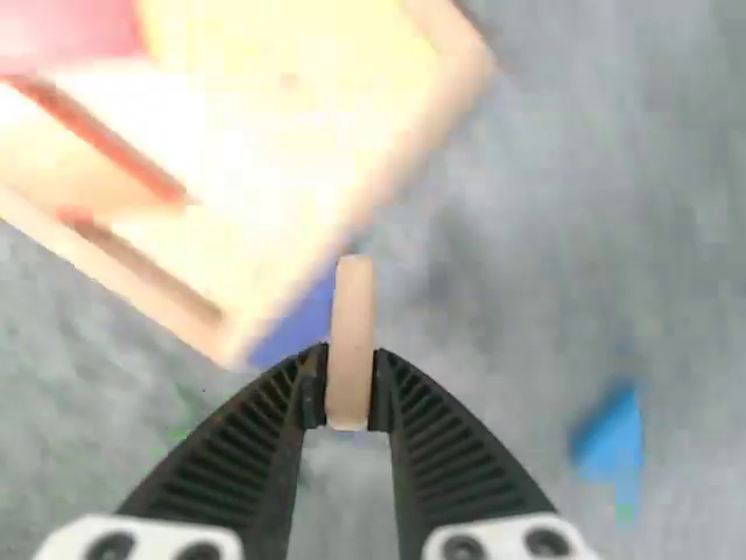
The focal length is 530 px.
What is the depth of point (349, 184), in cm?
15.3
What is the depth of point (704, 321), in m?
0.19
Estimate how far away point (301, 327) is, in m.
0.17
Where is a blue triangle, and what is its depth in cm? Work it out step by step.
Pixel: (609, 435)
Edge pixels: (572, 448), (642, 448)
Size in the image = 642 - 572 = 70 px
True size: about 2.8 cm
Distance from the camera = focal length * true size / size in the image = 530 * 2.8 / 70 = 21.2 cm
